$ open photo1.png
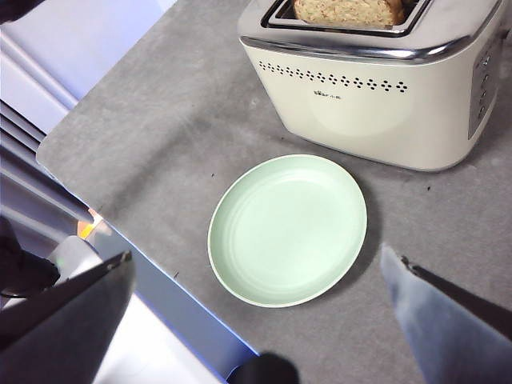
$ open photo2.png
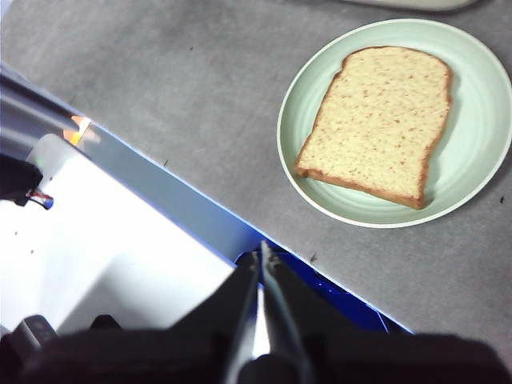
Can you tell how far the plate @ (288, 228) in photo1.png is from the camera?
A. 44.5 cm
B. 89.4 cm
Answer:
A. 44.5 cm
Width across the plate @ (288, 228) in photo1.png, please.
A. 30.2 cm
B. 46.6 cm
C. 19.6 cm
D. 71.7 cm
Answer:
C. 19.6 cm
